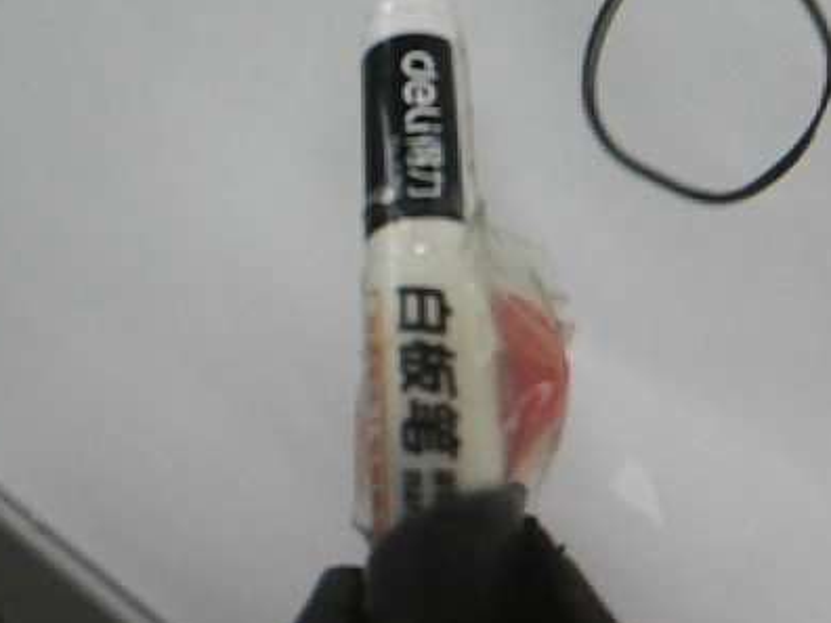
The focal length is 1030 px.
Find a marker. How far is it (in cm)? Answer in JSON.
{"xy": [429, 420], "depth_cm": 11.8}
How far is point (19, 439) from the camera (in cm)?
38.4
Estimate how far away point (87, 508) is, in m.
0.381
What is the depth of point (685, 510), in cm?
24.7
